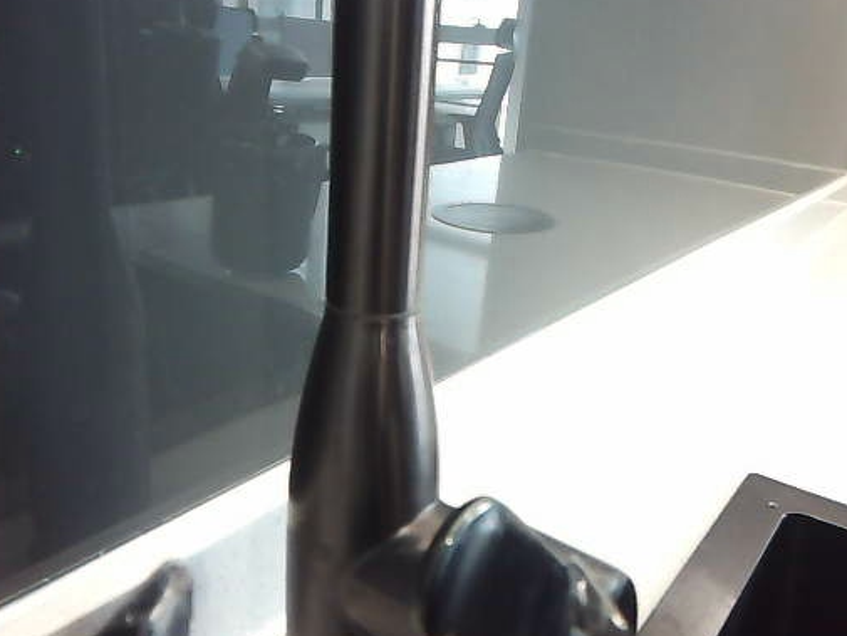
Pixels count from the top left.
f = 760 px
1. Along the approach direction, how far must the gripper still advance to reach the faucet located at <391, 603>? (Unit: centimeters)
5.7 cm ahead.
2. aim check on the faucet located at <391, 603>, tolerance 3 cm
No
